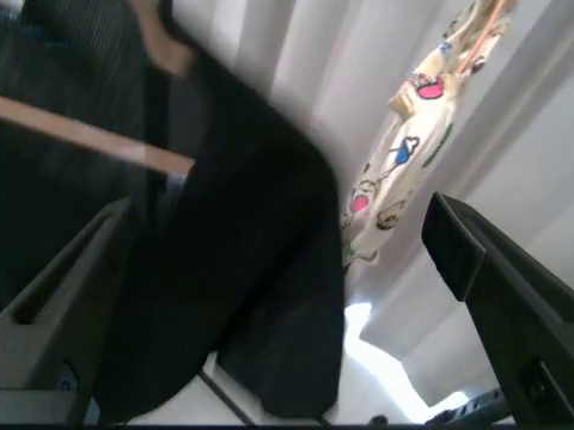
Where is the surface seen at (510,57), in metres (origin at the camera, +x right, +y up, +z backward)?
(0.392, 0.278, -0.716)

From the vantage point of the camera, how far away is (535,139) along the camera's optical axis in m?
0.784

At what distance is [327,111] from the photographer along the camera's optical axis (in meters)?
1.008

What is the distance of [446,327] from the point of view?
110.4 centimetres

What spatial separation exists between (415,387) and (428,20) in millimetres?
972

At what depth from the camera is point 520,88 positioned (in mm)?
755

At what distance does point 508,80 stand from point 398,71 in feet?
0.673

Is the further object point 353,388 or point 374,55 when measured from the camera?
point 353,388

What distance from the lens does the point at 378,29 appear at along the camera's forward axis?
82.3 centimetres

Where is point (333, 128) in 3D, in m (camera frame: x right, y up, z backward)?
(0.117, 0.224, -1.018)

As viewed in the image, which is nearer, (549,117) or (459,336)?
(549,117)

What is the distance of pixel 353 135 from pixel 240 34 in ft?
1.350

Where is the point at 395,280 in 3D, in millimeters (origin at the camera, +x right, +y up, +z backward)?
(300, -183, -1113)

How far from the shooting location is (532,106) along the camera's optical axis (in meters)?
0.759

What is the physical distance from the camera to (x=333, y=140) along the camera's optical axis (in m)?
1.015

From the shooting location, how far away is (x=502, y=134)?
0.810 m

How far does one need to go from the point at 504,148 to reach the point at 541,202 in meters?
0.134

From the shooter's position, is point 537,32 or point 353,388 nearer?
point 537,32

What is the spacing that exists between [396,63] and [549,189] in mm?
397

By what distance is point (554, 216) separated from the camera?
833 mm

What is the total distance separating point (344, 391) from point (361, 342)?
166 mm
